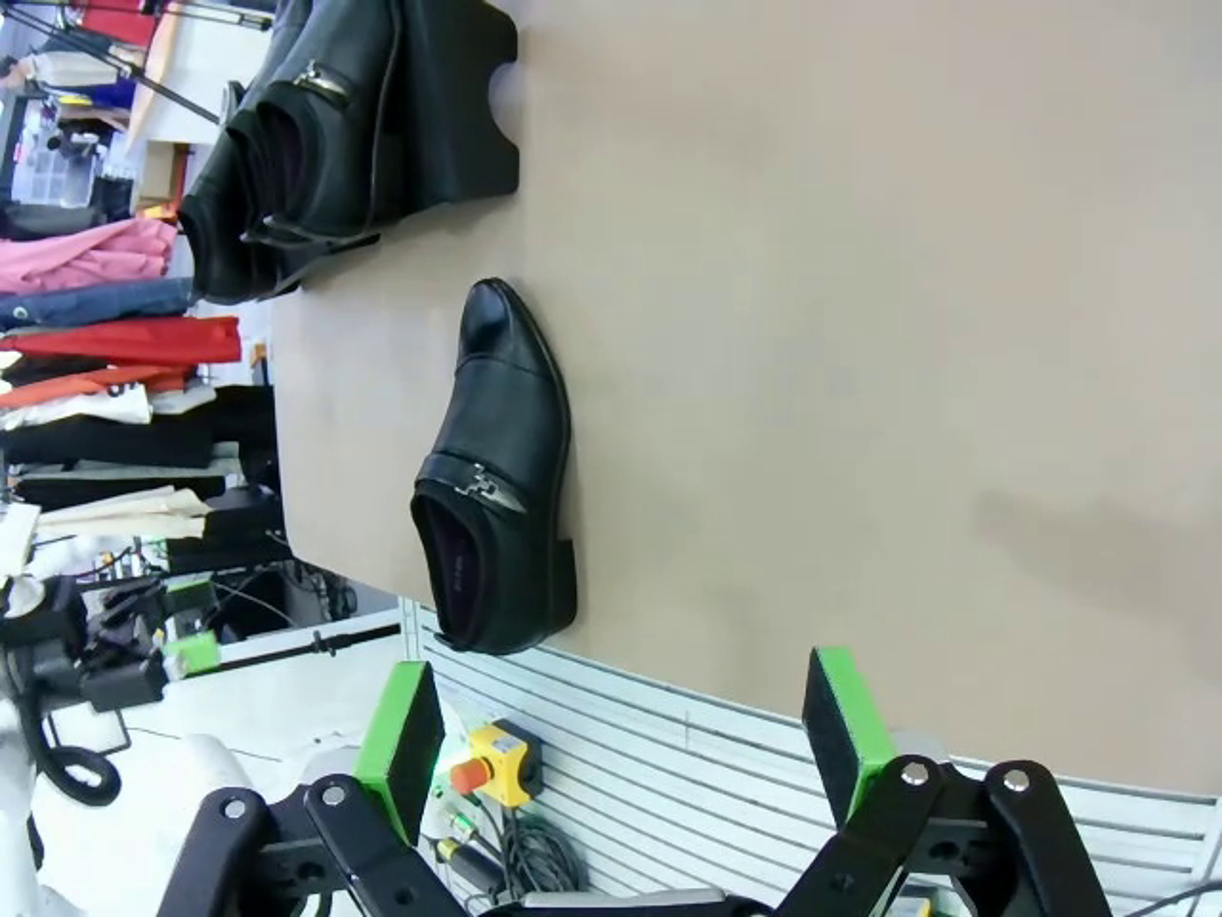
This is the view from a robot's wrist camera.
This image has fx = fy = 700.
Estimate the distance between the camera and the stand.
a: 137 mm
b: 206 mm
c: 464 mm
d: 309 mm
c
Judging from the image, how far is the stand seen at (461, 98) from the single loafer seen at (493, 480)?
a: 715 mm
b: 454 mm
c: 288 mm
c
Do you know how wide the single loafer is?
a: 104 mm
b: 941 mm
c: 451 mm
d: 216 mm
a
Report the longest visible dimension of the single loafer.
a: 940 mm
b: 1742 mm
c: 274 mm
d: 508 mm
c
